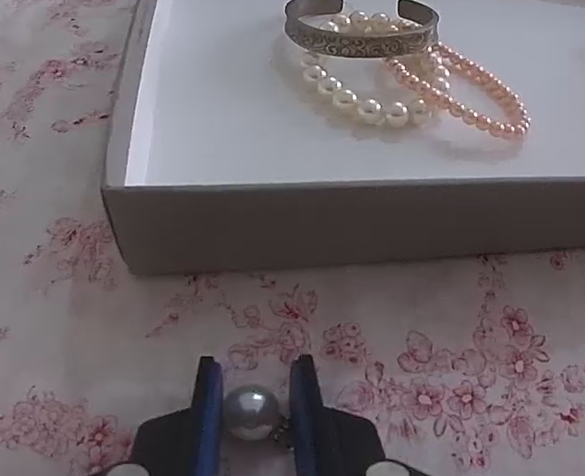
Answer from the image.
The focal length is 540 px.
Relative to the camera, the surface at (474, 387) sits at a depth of five inches.
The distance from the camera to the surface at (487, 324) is six inches.
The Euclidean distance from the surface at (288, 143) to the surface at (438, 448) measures four inches.
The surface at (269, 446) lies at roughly five inches from the camera.
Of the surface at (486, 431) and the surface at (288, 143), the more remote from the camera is the surface at (288, 143).
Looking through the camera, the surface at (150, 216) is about five inches away.
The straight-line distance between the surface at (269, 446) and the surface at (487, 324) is three inches.
